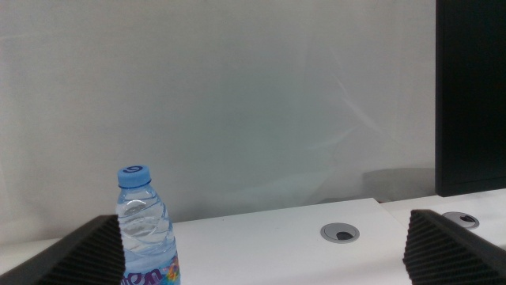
The sideways correction needed to align the end effector with the bottle at pixel [152, 262] is 0.108 meters to the left.
For the arm to point straight at the bottle at pixel [152, 262], its up/down shift in the gripper's own frame is 0.166 meters down.
Looking down the gripper's axis, the fingertips are behind the bottle at pixel [152, 262] by 0.194 meters.
